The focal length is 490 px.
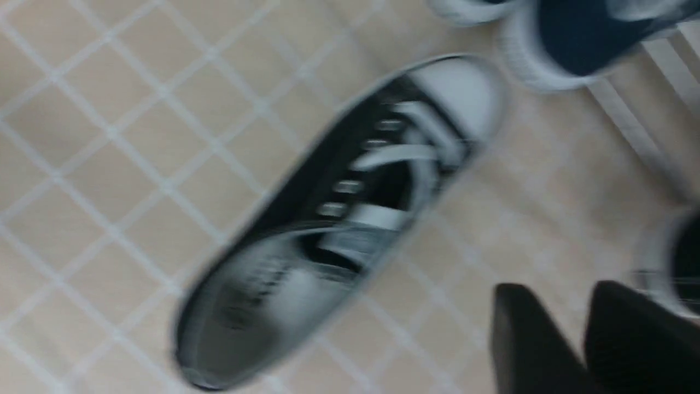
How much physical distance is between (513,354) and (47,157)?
0.315 meters

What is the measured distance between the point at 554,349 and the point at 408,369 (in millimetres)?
289

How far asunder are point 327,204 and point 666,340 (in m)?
0.197

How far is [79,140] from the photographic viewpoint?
1.035 feet

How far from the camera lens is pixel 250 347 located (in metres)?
0.284

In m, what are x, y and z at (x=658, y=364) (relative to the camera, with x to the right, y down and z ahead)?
(0.056, 0.030, 0.090)

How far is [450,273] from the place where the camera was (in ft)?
1.229

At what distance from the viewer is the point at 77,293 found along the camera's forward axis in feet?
0.984

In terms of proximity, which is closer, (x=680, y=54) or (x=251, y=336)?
(x=251, y=336)

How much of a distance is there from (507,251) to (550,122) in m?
0.115

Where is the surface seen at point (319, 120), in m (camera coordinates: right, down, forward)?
(-0.024, -0.061, 0.372)

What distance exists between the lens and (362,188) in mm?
279

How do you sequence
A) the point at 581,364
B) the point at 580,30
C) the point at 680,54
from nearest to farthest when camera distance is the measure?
the point at 581,364 < the point at 580,30 < the point at 680,54

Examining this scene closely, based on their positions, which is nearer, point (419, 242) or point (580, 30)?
point (580, 30)

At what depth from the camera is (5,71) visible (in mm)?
307

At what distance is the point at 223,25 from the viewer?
1.169ft

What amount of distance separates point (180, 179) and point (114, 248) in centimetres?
5.9

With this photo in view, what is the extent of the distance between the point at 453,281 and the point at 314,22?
22.4cm

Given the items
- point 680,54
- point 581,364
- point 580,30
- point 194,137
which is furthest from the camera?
point 680,54

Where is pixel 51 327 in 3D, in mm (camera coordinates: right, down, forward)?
(-177, 75, 294)

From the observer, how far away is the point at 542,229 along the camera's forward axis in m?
0.403

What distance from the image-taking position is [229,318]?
286 millimetres
